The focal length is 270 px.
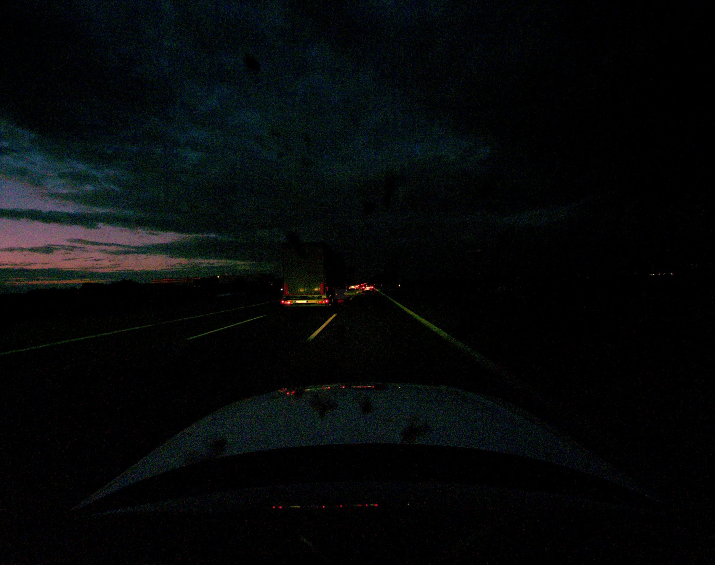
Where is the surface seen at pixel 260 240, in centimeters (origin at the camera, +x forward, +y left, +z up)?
(1384, 529, 206)

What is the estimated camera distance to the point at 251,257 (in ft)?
45.3

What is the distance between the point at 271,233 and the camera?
1377 cm

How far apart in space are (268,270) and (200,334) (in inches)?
224

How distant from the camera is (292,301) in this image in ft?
49.4

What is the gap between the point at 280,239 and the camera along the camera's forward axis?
14.1 metres

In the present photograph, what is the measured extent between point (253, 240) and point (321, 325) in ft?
21.6

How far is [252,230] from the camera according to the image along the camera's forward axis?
13.5 meters

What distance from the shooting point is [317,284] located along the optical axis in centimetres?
1407

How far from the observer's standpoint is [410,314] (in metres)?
13.0

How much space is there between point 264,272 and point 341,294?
38.1ft

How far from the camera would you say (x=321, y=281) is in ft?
45.6

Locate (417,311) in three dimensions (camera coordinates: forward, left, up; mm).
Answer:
(14181, -2920, -1595)

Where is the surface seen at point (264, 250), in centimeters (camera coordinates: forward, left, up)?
(1379, 508, 154)

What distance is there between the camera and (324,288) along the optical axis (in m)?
14.6
